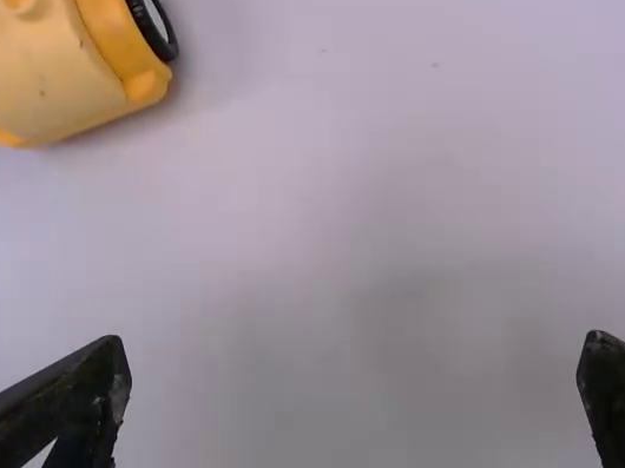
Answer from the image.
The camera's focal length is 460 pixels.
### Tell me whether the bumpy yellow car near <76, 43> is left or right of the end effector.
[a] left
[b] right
a

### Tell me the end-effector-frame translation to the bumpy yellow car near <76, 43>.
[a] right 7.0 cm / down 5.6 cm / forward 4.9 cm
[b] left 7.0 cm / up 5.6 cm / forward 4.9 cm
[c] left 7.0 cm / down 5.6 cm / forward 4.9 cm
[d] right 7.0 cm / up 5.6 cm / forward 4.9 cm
b

